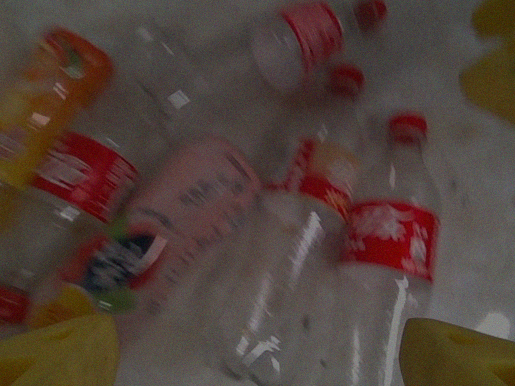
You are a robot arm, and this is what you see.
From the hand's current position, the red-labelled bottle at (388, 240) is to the right.
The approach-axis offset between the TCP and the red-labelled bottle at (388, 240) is 150mm.
